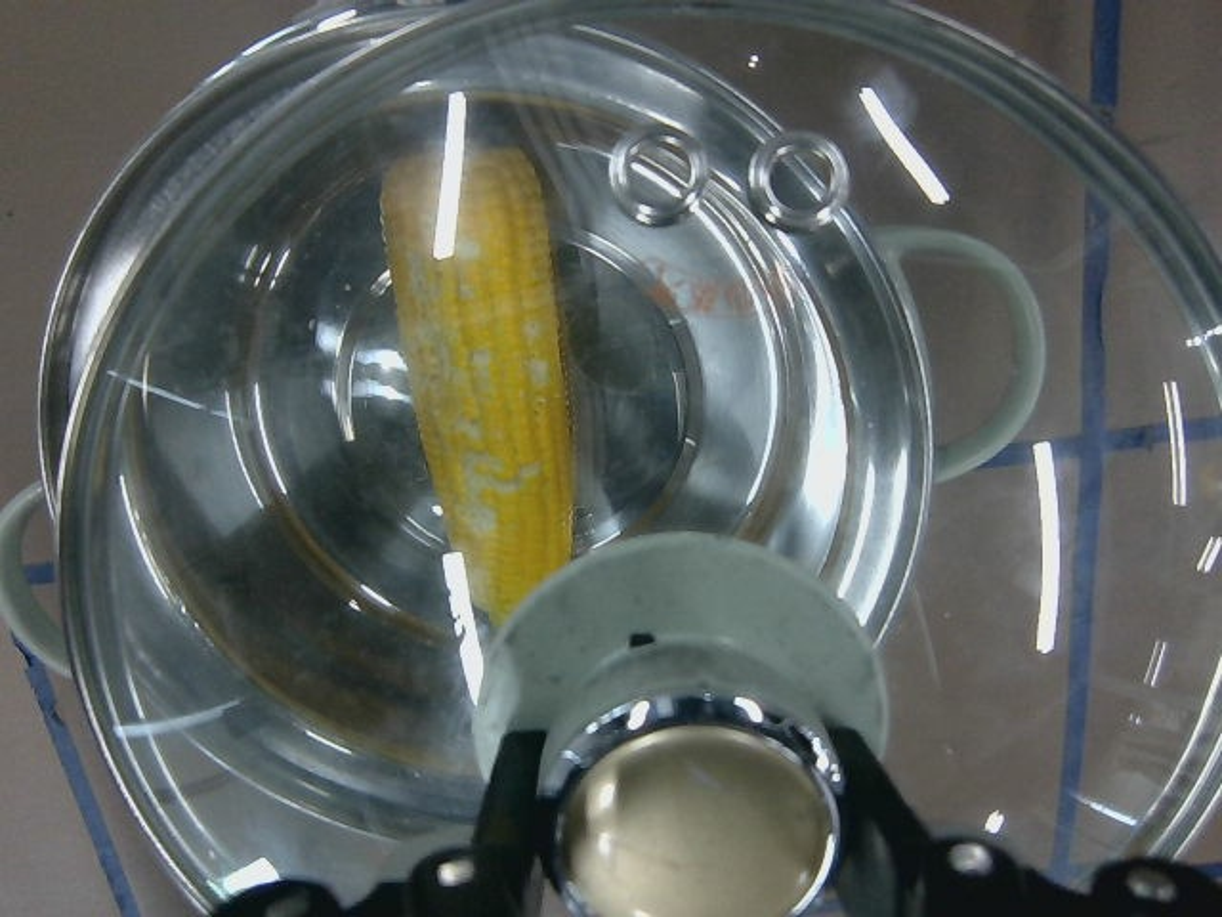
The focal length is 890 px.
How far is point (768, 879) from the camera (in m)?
0.128
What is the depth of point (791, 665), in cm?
14.7
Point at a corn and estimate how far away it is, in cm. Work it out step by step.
Location: (472, 285)
Edges: (413, 397), (564, 370)
Apparent size = √((564 - 413)² + (397 - 370)²) = 153 px
Actual size ≈ 4.8 cm
Distance = focal length × actual size / apparent size = 890 × 4.8 / 153 = 27.9 cm
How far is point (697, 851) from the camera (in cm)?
12.8
